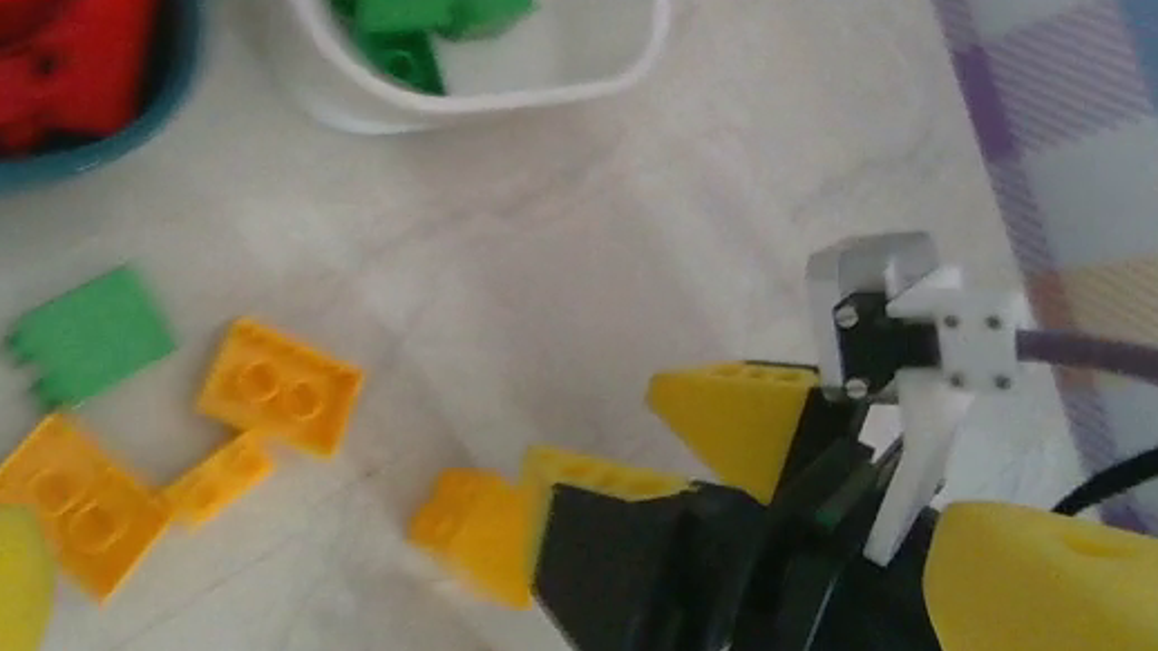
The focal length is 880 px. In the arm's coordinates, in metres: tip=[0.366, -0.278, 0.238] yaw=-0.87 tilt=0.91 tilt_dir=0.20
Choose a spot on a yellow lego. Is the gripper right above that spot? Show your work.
Yellow lego: pixel (101, 517)
Where the gripper would land: (125, 519)
Error right in the picture: about -0.006 m
Error up in the picture: about 0.000 m
Picture right, in the arm's axes = (cos(yaw), sin(yaw)) = (cos(-0.87), sin(-0.87)) = (0.645, -0.764)
Picture up, in the arm's axes = (-sin(yaw), cos(yaw)) = (0.764, 0.645)
Move = error right * picture right + error up * picture up = -0.006 * (0.645, -0.764) + 0.000 * (0.764, 0.645) = (-0.004, 0.005) m
Target = tip + move = (0.366, -0.278) + (-0.004, 0.005) = (0.362, -0.273) m
Length of the move = sqrt((-0.004)^2 + 0.005^2) = 0.006 m
Lined up (within 0.02 m)? 0.006 < 0.02, so yes
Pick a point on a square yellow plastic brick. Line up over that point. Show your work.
Square yellow plastic brick: pixel (240, 464)
Where the gripper would land: (125, 519)
Error right in the picture: about 0.032 m
Error up in the picture: about 0.016 m
Picture right, in the arm's axes = (cos(yaw), sin(yaw)) = (cos(-0.87), sin(-0.87)) = (0.645, -0.764)
Picture up, in the arm's axes = (-sin(yaw), cos(yaw)) = (0.764, 0.645)
Move = error right * picture right + error up * picture up = 0.032 * (0.645, -0.764) + 0.016 * (0.764, 0.645) = (0.033, -0.014) m
Target = tip + move = (0.366, -0.278) + (0.033, -0.014) = (0.399, -0.292) m
Length of the move = sqrt(0.033^2 + (-0.014)^2) = 0.036 m
Lined up to begin with (within 0.02 m)? 0.036 >= 0.02, so no
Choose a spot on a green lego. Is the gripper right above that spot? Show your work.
Green lego: pixel (92, 338)
Where the gripper would land: (125, 519)
Error right in the picture: about -0.014 m
Error up in the picture: about 0.052 m
Picture right, in the arm's axes = (cos(yaw), sin(yaw)) = (cos(-0.87), sin(-0.87)) = (0.645, -0.764)
Picture up, in the arm's axes = (-sin(yaw), cos(yaw)) = (0.764, 0.645)
Move = error right * picture right + error up * picture up = -0.014 * (0.645, -0.764) + 0.052 * (0.764, 0.645) = (0.031, 0.044) m
Target = tip + move = (0.366, -0.278) + (0.031, 0.044) = (0.397, -0.234) m
Length of the move = sqrt(0.031^2 + 0.044^2) = 0.054 m
Lined up (within 0.02 m)? 0.054 >= 0.02, so no
